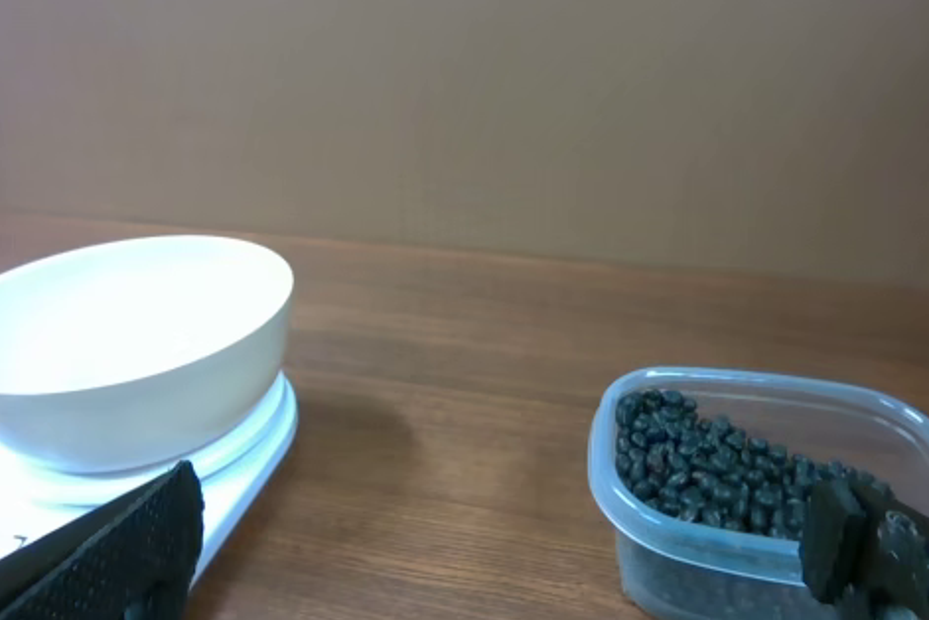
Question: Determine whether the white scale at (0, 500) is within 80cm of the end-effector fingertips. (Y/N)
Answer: Y

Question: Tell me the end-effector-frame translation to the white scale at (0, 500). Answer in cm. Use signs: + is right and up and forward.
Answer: [-24.9, -15.7, 15.9]

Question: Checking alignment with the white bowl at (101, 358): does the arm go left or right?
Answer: left

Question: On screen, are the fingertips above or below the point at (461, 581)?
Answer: above

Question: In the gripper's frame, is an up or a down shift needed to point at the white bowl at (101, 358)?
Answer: down

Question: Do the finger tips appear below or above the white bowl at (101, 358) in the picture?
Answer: below

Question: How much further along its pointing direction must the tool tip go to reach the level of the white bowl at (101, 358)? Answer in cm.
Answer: 25.0

